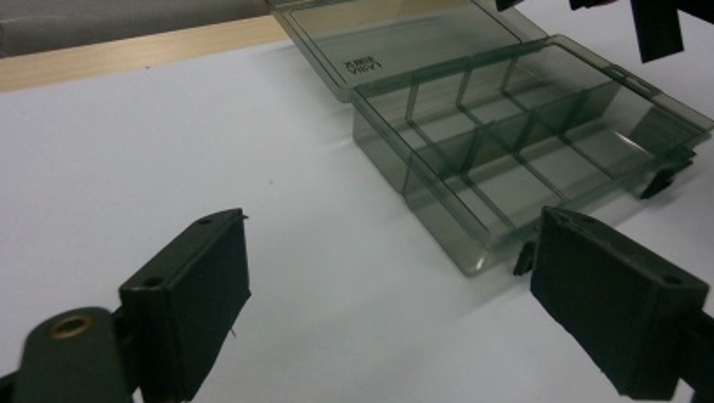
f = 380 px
Distance of the box located at [515, 150] from camera < 500 millimetres?
Answer: yep
I need the actual distance from point [660, 307] to point [384, 129], not the on-screen one. Give it in mm. Number only.
Answer: 169
Point [339, 98] is how far from the camera, in mm? Number only.
Answer: 262
How far from the camera would you say point [260, 204] is, in mm? Number only.
Answer: 220
How far from point [308, 154] is the box located at [515, 150], in mm? Number only.
Answer: 143
how much farther is point [388, 56] compared to point [308, 154]
Give it in mm. Number only.
Answer: 86
For point [660, 307] and point [48, 280], whose distance to the camera is larger?
Answer: point [48, 280]
